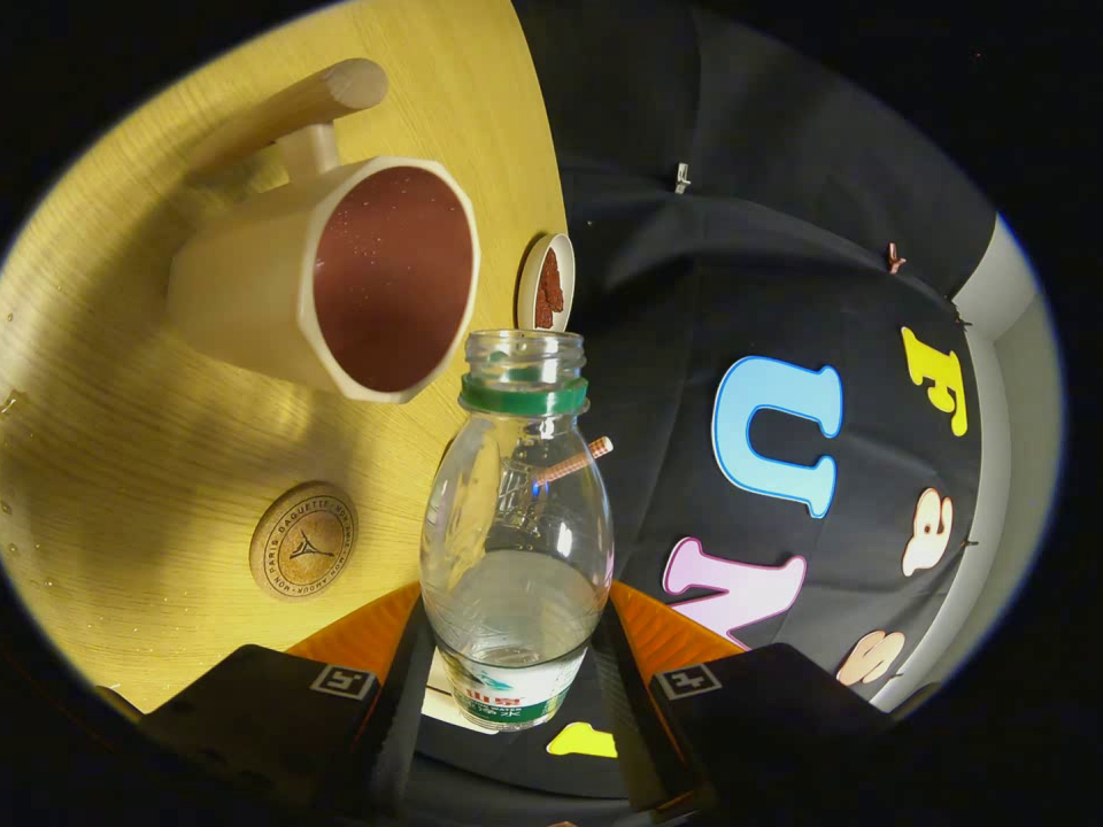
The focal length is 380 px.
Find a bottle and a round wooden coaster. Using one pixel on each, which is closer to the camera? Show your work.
Bottle: at (516, 526), depth: about 9.3 cm
Round wooden coaster: at (302, 543), depth: about 20.7 cm
Comparison: 9.3 < 20.7
Closer: bottle
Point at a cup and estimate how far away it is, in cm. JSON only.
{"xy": [378, 260], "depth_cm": 12.0}
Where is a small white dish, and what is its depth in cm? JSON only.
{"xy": [552, 242], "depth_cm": 46.1}
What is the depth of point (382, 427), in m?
0.283
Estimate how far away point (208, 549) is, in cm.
13.6
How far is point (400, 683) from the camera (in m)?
0.071
